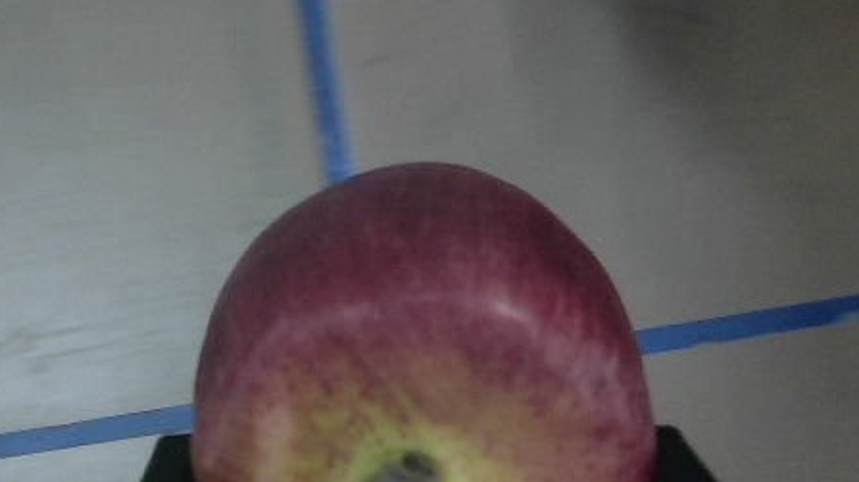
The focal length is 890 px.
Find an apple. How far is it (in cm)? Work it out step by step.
Position in the image: (427, 429)
Edges: (196, 385), (644, 385)
Apparent size = 644 - 196 = 448 px
Physical size ≈ 6.2 cm
Depth = focal length · physical size / apparent size = 890 · 6.2 / 448 = 12.3 cm
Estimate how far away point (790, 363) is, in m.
0.321
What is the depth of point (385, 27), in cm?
30.2
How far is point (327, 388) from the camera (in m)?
0.116
